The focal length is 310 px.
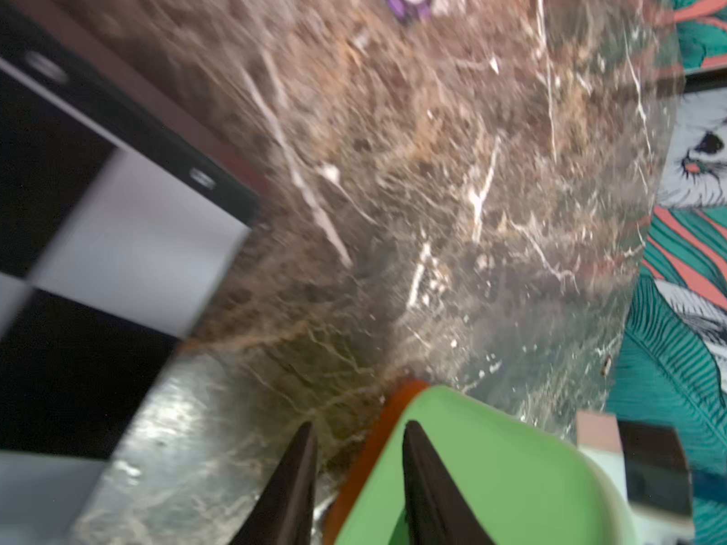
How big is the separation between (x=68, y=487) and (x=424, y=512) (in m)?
0.083

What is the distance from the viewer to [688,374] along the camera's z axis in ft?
2.016

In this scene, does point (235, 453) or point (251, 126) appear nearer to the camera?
point (251, 126)

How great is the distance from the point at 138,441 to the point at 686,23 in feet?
2.746

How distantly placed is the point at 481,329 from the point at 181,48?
240mm

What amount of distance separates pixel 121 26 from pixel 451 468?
0.188m

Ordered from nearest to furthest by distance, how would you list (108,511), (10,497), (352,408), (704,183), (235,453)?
(10,497) < (108,511) < (235,453) < (352,408) < (704,183)

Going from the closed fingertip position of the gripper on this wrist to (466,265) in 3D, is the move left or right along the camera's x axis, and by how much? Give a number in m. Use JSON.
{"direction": "right", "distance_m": 0.073}

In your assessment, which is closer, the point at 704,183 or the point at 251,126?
the point at 251,126

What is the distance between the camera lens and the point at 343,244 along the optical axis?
0.473 ft

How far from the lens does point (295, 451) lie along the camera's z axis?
3.15 inches

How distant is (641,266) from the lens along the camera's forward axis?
673 mm

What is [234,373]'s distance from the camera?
12.2cm

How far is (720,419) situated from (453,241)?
2.507 ft

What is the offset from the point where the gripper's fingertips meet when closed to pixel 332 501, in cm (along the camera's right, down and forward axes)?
(-1.5, 7.1, 7.6)

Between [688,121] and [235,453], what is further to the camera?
[688,121]

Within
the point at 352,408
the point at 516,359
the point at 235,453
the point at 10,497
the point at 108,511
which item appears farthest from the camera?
the point at 516,359

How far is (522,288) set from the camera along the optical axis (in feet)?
0.922

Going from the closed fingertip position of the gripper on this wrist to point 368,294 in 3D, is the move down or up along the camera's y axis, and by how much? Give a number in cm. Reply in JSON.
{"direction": "up", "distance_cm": 3.8}

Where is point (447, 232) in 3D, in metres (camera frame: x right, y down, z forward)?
(0.053, -0.024, 0.193)

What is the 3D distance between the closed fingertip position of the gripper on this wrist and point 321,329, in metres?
0.057

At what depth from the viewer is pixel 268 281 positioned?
12.3 centimetres

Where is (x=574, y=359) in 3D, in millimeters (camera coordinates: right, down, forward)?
(294, 113, 435)

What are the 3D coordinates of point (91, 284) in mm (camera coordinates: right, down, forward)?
(-60, 3, 67)

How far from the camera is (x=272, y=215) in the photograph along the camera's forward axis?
0.119 metres

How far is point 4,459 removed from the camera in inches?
2.49

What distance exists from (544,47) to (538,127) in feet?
0.174
